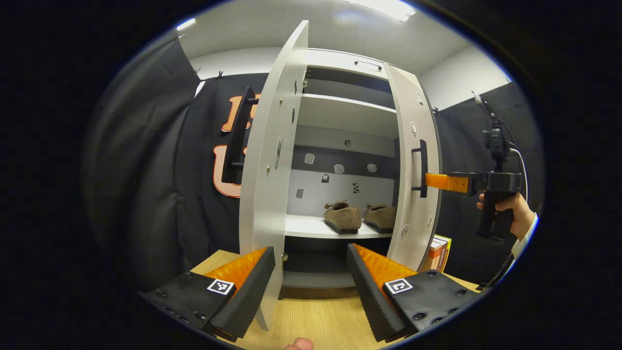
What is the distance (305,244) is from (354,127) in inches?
26.09

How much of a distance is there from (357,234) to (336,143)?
483mm

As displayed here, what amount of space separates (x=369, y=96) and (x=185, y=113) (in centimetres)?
111.2

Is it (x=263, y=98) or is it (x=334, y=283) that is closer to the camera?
(x=263, y=98)

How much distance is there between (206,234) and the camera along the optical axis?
2.628ft

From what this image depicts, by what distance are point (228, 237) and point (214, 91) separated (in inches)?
46.12

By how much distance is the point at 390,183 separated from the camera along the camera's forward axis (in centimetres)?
71.2

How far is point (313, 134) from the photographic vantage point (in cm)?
70.8

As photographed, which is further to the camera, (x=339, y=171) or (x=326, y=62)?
(x=339, y=171)

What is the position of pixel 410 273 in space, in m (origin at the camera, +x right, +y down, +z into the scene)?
(0.074, 0.080, 0.074)

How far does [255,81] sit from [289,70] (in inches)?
38.93

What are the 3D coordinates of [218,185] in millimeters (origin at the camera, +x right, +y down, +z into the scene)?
(-533, 53, 801)

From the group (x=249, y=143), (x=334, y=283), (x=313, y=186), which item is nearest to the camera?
(x=249, y=143)

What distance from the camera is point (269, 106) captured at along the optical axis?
14.2 centimetres

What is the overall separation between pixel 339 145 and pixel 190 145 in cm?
89.6

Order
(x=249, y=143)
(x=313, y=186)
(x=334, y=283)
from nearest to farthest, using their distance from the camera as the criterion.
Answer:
(x=249, y=143), (x=334, y=283), (x=313, y=186)

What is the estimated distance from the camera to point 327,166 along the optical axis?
69.8 centimetres

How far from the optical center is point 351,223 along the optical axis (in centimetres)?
38.8

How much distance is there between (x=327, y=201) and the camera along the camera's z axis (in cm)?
69.2

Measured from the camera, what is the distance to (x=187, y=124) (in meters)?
0.733

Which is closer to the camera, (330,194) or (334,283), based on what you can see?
(334,283)

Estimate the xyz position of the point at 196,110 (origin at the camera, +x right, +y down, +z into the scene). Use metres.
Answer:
(-0.790, -0.529, 0.774)

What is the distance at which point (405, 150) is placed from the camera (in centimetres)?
28.1
